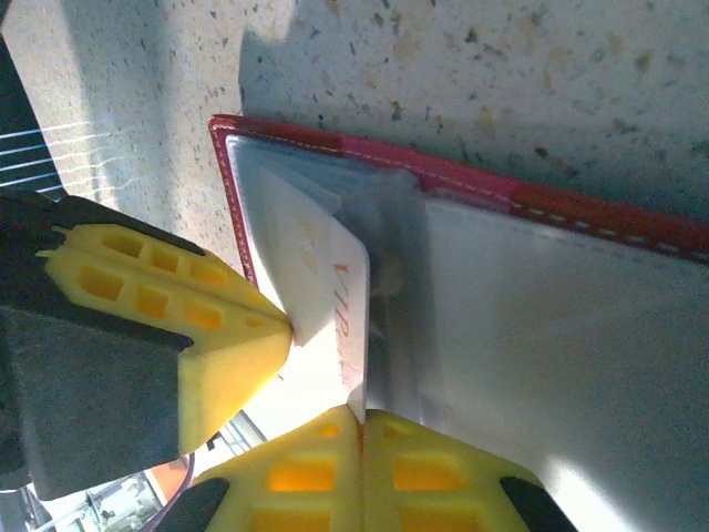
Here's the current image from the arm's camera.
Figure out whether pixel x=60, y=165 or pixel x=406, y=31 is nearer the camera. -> Pixel x=406, y=31
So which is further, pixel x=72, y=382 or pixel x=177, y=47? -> Pixel x=177, y=47
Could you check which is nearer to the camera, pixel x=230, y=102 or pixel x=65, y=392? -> Pixel x=65, y=392
